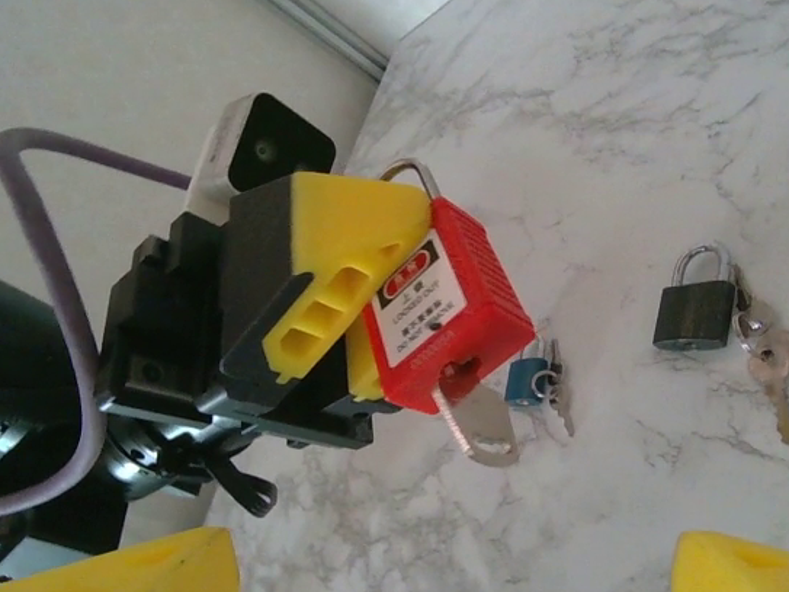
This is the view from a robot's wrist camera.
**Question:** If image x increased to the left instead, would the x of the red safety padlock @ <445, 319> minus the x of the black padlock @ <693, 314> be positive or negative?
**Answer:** positive

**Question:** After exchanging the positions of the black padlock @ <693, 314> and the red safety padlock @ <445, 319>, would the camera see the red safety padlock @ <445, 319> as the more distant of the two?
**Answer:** yes

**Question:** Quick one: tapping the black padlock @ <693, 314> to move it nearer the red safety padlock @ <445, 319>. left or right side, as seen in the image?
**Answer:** right

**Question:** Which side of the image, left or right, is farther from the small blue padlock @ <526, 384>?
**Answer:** left

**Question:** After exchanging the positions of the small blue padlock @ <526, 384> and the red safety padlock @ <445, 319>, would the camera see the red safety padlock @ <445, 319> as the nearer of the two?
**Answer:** no

